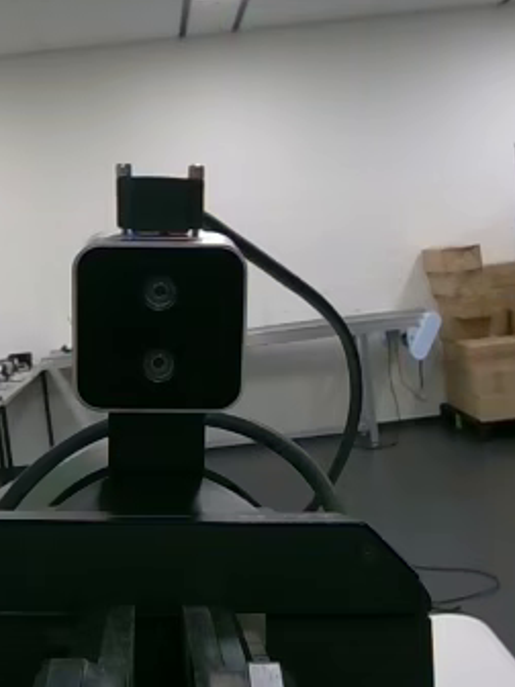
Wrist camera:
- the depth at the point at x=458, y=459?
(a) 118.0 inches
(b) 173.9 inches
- (b) 173.9 inches
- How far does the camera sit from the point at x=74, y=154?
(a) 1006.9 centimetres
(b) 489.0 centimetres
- (b) 489.0 centimetres
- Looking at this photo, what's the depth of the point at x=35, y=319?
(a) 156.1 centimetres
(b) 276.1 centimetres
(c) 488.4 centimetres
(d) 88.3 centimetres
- (c) 488.4 centimetres
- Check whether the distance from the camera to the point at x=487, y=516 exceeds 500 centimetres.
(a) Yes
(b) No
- (b) No
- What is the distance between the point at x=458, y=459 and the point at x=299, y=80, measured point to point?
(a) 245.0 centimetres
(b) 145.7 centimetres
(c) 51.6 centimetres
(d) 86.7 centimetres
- (a) 245.0 centimetres
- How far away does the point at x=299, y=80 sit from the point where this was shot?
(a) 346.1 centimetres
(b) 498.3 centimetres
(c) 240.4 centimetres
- (b) 498.3 centimetres
